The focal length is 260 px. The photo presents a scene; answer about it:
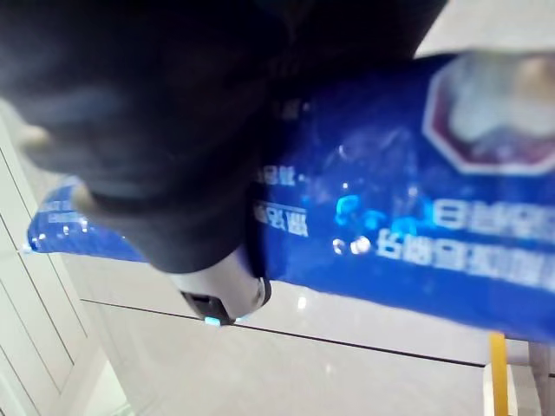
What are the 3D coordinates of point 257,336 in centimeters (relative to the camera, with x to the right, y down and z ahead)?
(-2.6, 26.3, 58.3)

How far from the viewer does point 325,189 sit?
2.62 inches

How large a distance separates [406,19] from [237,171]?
5.5cm

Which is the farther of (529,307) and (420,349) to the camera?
(420,349)

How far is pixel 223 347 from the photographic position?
648mm

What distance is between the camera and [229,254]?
85 mm

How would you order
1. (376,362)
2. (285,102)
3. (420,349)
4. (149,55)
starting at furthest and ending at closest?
(376,362), (420,349), (285,102), (149,55)

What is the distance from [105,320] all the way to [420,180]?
1.10 meters

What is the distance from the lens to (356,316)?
45.7 cm

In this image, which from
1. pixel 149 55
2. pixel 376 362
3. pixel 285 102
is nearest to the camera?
pixel 149 55

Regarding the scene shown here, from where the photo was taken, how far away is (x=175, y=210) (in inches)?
2.76

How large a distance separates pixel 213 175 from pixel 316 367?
0.57 m

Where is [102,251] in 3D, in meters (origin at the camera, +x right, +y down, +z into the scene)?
(-0.083, 0.017, 0.132)

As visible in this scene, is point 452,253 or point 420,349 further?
point 420,349

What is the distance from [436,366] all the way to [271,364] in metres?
0.33

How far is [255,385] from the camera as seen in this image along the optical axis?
63.8cm

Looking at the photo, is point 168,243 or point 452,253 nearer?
point 452,253

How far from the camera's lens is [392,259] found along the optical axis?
0.202 feet

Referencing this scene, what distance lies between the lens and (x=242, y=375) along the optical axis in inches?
25.60

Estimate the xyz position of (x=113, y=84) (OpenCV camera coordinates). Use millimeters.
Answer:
(-29, -25, 49)

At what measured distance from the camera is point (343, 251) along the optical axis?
68 mm

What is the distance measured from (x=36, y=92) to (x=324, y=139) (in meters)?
0.06

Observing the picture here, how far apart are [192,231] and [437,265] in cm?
6.2
